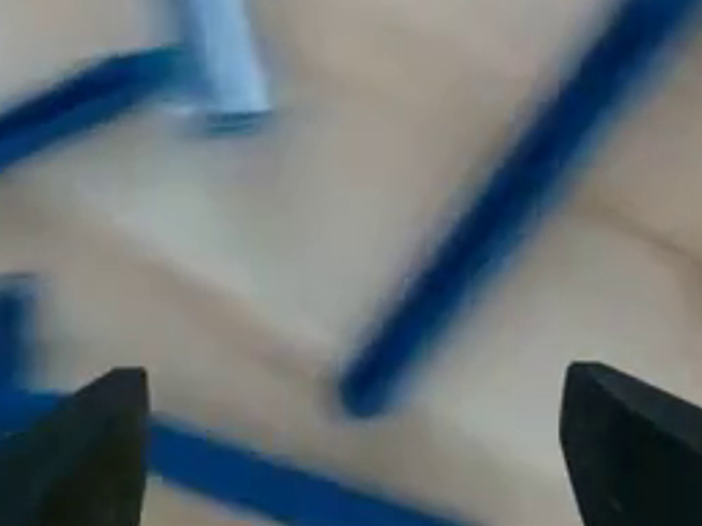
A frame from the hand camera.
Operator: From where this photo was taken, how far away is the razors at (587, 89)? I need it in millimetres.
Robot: 135
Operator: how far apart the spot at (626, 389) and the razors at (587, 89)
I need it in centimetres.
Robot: 5
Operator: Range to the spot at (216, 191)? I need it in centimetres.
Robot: 17
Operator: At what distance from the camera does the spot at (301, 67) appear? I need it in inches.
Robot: 6
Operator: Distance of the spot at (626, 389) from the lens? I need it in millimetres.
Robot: 101
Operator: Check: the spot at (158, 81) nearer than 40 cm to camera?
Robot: Yep.
